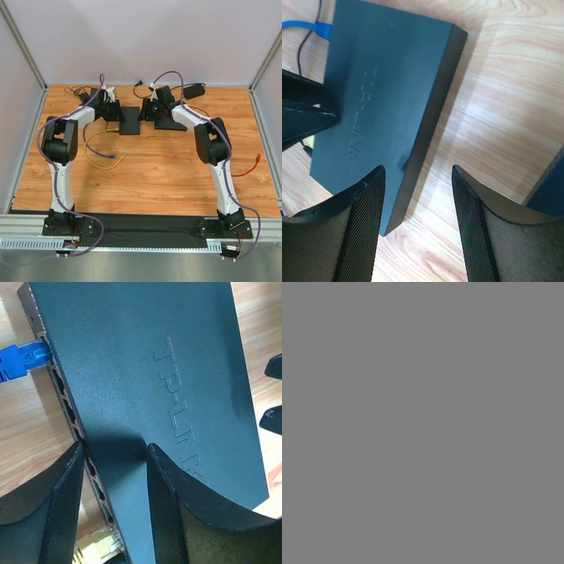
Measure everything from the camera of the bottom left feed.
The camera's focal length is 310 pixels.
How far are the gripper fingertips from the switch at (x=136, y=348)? around 1.9 in
